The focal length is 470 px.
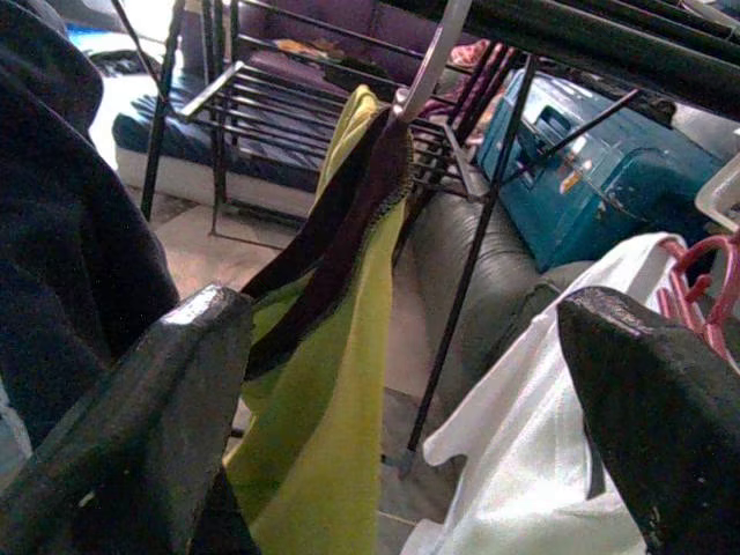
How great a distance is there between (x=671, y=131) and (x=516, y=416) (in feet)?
2.227

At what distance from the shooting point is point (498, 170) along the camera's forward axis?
0.845 metres

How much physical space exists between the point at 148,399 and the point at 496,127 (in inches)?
45.72

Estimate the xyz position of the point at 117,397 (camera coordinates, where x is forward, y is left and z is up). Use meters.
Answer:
(0.061, 0.033, -0.016)

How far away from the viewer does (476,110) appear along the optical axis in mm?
1115

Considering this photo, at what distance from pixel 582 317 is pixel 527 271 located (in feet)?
2.601

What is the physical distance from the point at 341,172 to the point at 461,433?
0.513 meters

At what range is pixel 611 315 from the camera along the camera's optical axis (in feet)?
0.271

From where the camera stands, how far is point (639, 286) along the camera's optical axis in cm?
43.3

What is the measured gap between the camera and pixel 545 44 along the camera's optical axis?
19.7 centimetres

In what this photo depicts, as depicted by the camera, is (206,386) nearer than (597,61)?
Yes

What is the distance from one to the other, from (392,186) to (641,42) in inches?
5.13

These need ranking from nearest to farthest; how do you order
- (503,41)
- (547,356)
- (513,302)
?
1. (503,41)
2. (547,356)
3. (513,302)

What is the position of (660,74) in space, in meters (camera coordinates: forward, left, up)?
(0.206, -0.128, 0.087)

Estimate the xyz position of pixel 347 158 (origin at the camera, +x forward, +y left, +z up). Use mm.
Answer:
(197, 10, 47)

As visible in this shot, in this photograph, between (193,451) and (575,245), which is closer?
(193,451)

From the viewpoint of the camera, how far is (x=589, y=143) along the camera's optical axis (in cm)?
79.6

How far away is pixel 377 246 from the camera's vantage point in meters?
0.171

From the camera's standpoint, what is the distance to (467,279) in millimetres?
886

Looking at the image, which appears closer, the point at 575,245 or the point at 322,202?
the point at 322,202

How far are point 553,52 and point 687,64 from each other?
0.062m

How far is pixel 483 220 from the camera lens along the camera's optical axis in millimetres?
880

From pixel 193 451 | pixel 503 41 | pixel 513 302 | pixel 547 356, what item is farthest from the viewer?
pixel 513 302
